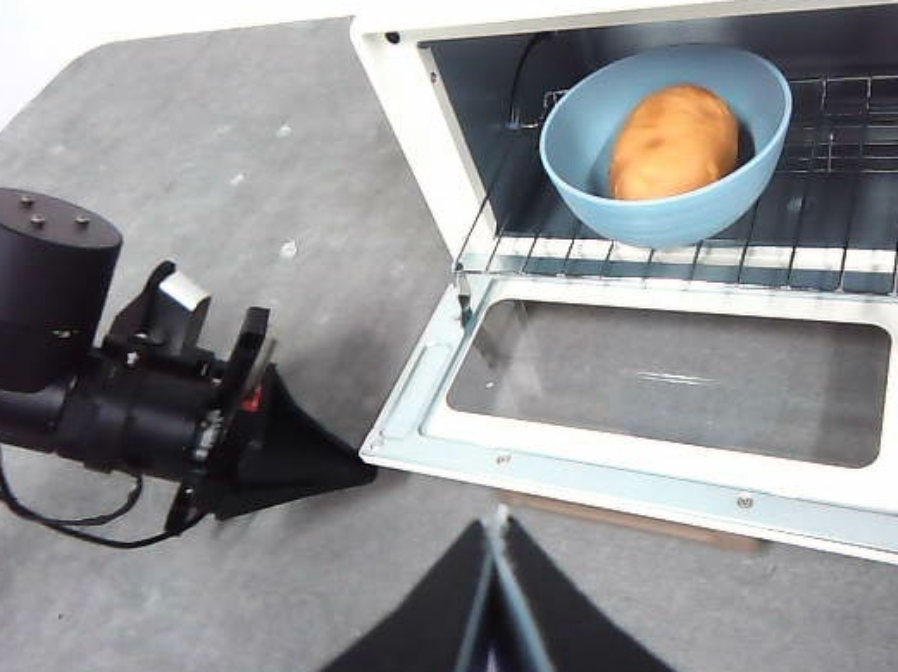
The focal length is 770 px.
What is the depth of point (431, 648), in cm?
8.7
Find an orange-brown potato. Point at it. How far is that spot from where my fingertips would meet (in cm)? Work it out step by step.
Where the fingertips would meet: at (499, 536), depth ~ 13.4 cm
Orange-brown potato: at (674, 142), depth ~ 36.5 cm
Forward = object depth - fingertip depth = 36.5 - 13.4 = 23.1 cm
Right of the fingertips ~ 8.2 cm
Down from the fingertips ~ -14.1 cm
Straight-line distance = sqrt(forward**2 + right**2 + down**2) = sqrt(23.1**2 + 8.2**2 + (-14.1)**2) = 28.3 cm
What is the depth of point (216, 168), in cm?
72.8
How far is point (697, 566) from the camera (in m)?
0.385
